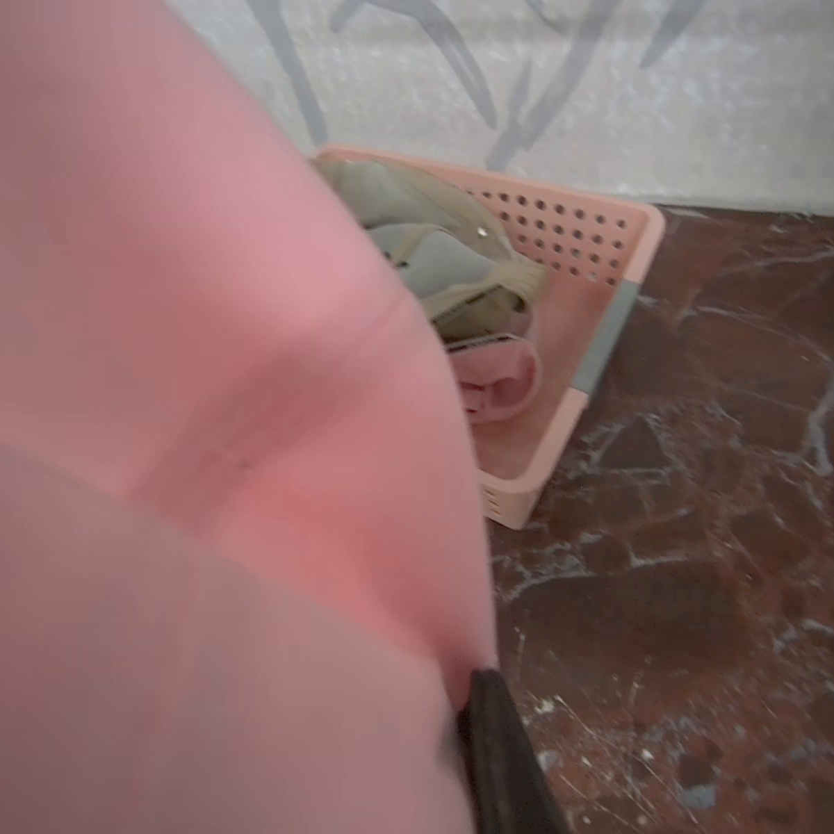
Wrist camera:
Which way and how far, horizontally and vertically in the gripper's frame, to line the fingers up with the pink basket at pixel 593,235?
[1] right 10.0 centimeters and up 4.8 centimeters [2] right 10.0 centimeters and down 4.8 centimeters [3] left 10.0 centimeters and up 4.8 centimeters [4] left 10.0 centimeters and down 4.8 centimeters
1
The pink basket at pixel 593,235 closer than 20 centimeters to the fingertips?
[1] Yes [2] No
2
